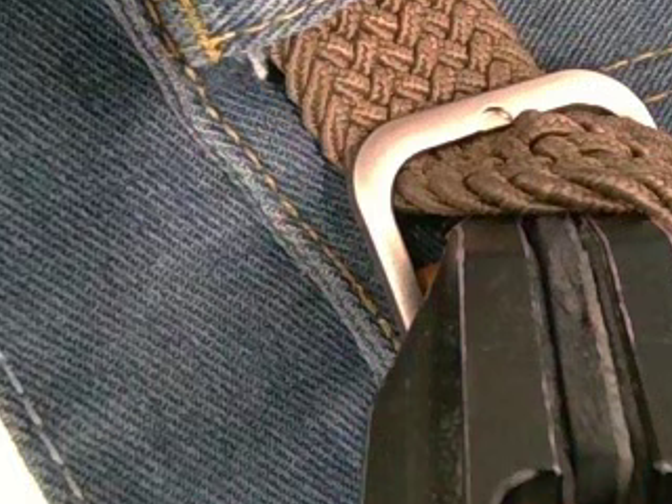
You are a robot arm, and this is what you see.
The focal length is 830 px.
Q: From this vantage point, how far off is the spot at pixel (101, 253)?
[a] 7.1 cm
[b] 10.2 cm
A: [b] 10.2 cm
Q: Let me know the depth of the spot at pixel (141, 397).
[a] 5.9 cm
[b] 10.3 cm
A: [b] 10.3 cm
Q: What is the depth value of the spot at pixel (381, 135)?
[a] 6.6 cm
[b] 9.3 cm
A: [b] 9.3 cm
Q: depth from camera for the spot at pixel (408, 13)
[a] 4.6 cm
[b] 9.2 cm
[c] 2.3 cm
[d] 1.1 cm
A: [b] 9.2 cm
Q: How far from the camera would you say the spot at pixel (345, 389) is?
[a] 10.5 cm
[b] 4.9 cm
A: [a] 10.5 cm
